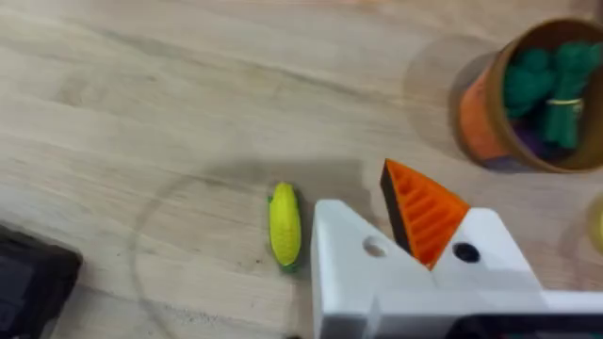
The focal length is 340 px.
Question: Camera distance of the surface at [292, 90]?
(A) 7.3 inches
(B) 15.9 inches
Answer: B

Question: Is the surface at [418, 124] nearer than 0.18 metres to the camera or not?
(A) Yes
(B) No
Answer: B

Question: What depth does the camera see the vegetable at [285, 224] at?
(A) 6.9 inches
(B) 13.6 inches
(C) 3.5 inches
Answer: B

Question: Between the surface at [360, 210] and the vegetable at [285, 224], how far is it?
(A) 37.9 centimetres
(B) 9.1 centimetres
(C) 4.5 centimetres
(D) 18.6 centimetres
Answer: B

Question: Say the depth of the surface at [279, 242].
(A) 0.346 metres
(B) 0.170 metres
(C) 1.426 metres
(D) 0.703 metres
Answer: A

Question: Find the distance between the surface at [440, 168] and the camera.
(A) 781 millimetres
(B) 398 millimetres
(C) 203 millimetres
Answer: B

